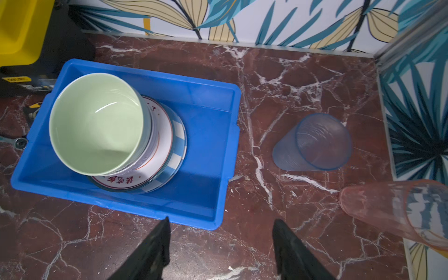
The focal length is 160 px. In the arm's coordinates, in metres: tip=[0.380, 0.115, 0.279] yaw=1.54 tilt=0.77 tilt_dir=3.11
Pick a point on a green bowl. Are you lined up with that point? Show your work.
Green bowl: at (97, 124)
Spot straight below the gripper: (218, 204)
Offset right in the image: about -0.232 m
Offset up in the image: about 0.135 m
Image right, in the arm's axes = (cos(yaw), sin(yaw)) = (cos(1.54), sin(1.54)) = (0.031, 1.000)
Image up, in the arm's axes = (-sin(yaw), cos(yaw)) = (-1.000, 0.031)
Move = offset right * image right + offset up * image up = -0.232 * (0.031, 1.000) + 0.135 * (-1.000, 0.031) = (-0.142, -0.228) m
Goal = tip + move = (0.380, 0.115) + (-0.142, -0.228) = (0.238, -0.113) m
Distance to move = sqrt((-0.142)^2 + (-0.228)^2) = 0.269 m
Lined up (within 0.02 m)? 0.269 >= 0.02, so no
